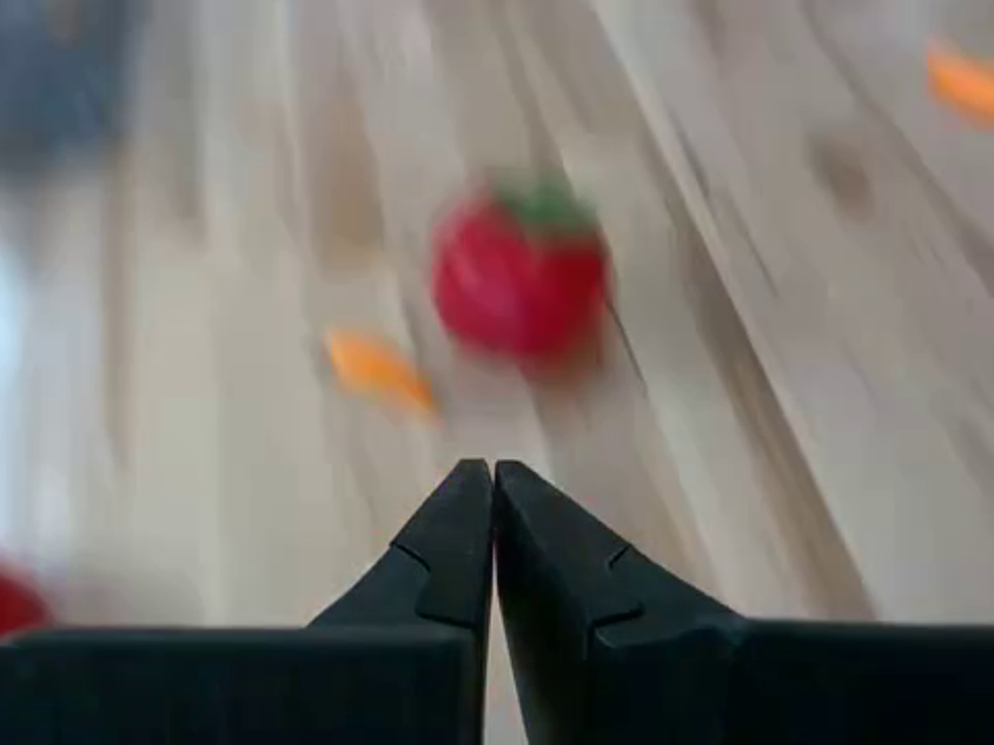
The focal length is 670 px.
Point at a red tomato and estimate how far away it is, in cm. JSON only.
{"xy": [524, 267], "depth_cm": 22.2}
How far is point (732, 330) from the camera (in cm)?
26.3
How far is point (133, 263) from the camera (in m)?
0.35
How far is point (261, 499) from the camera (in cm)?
27.4
